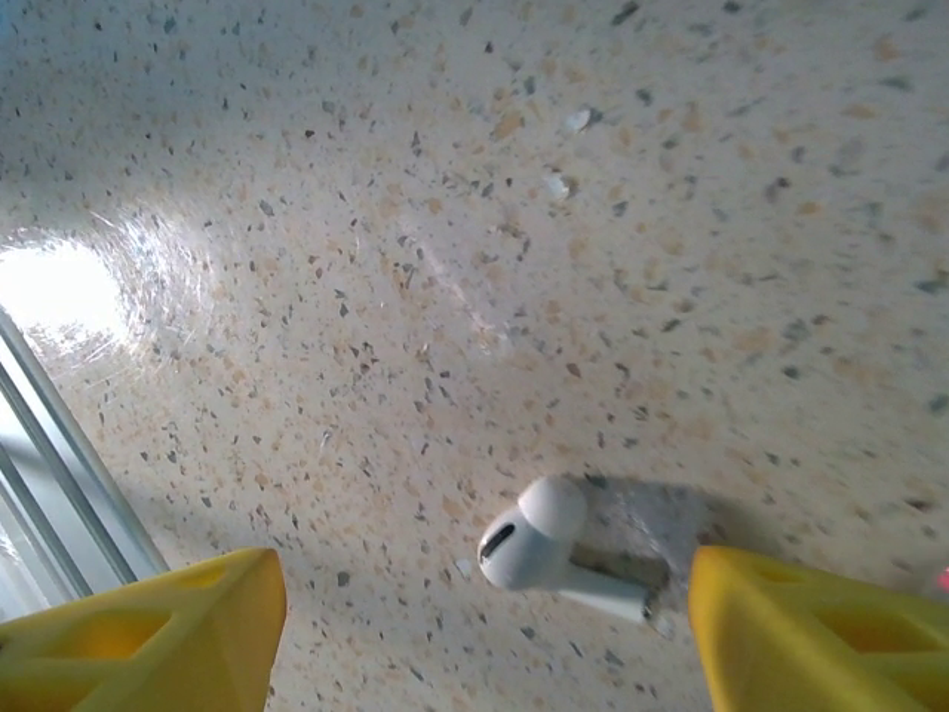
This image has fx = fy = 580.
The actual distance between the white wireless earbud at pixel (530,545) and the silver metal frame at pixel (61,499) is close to 180 millimeters.
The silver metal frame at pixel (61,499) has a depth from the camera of 198 millimeters.
